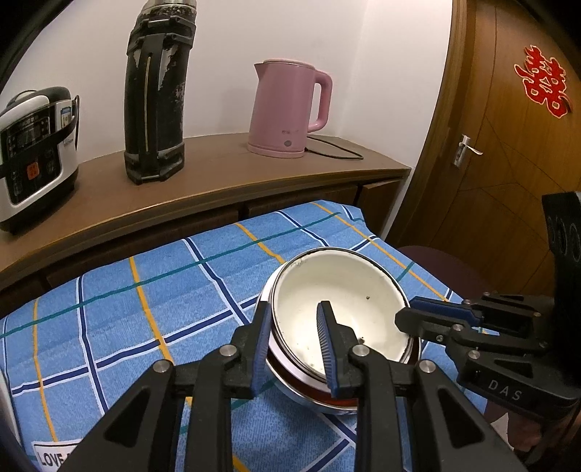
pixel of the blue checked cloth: column 145, row 309
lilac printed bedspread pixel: No lilac printed bedspread in this image.
